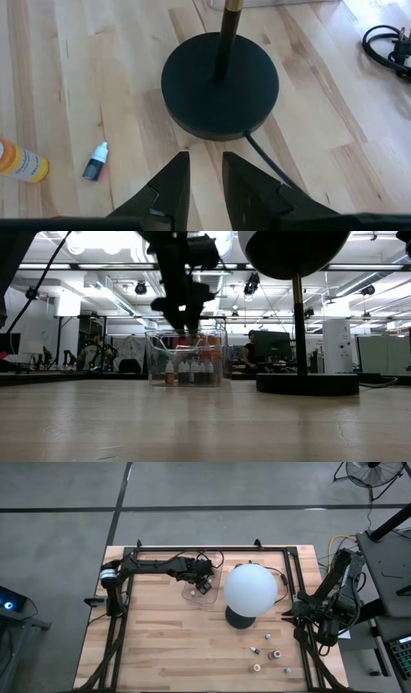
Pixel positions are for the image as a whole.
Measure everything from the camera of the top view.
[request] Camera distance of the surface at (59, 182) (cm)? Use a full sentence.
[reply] The range from the camera to the surface at (59, 182) is 30 centimetres.
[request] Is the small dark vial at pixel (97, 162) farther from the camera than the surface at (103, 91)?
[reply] Nope.
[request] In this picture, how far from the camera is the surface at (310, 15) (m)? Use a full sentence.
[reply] The camera is separated from the surface at (310, 15) by 0.42 metres.
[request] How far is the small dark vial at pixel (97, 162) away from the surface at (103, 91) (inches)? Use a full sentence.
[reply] The Euclidean distance from the small dark vial at pixel (97, 162) to the surface at (103, 91) measures 4 inches.
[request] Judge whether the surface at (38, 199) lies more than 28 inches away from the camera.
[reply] Nope.
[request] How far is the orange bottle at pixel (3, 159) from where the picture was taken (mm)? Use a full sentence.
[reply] The distance from the camera to the orange bottle at pixel (3, 159) is 232 millimetres.
